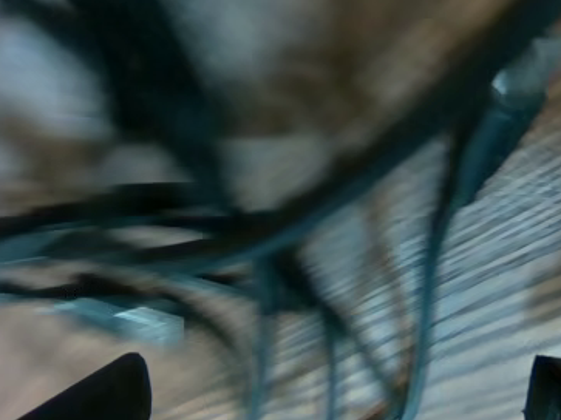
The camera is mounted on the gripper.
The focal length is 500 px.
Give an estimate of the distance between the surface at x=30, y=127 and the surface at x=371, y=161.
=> 7.8 centimetres
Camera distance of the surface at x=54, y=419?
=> 7.1 centimetres
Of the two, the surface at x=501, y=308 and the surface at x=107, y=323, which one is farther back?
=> the surface at x=107, y=323
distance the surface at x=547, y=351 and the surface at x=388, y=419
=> 5.3 centimetres
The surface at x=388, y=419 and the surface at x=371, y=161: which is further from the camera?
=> the surface at x=388, y=419
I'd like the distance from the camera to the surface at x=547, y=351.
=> 10.4 centimetres
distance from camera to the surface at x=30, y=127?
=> 11.9 centimetres
